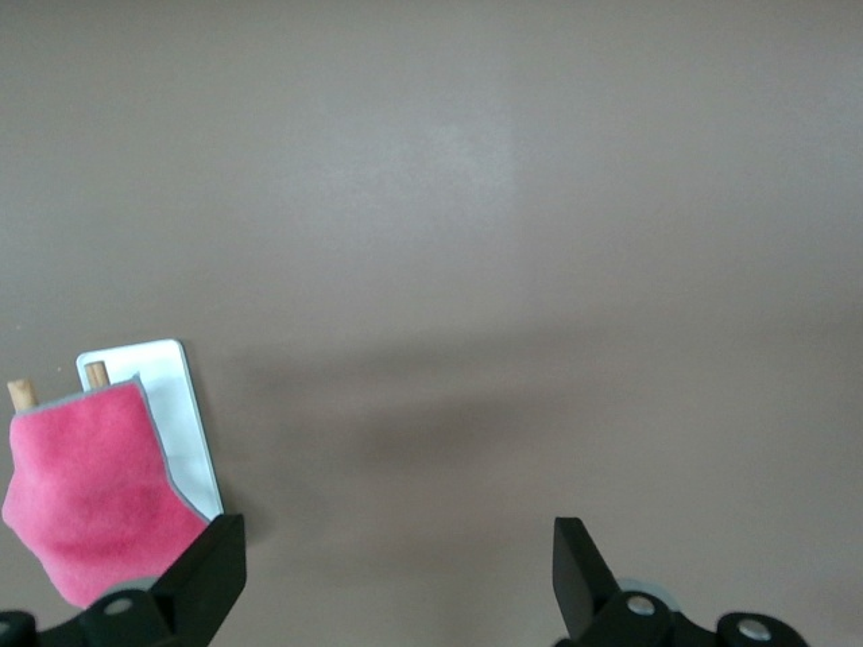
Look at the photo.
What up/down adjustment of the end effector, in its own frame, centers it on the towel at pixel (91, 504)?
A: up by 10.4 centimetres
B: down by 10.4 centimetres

B

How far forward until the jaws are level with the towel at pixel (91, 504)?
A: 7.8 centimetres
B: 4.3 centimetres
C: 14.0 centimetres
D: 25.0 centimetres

D

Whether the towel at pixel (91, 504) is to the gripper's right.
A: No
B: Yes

A

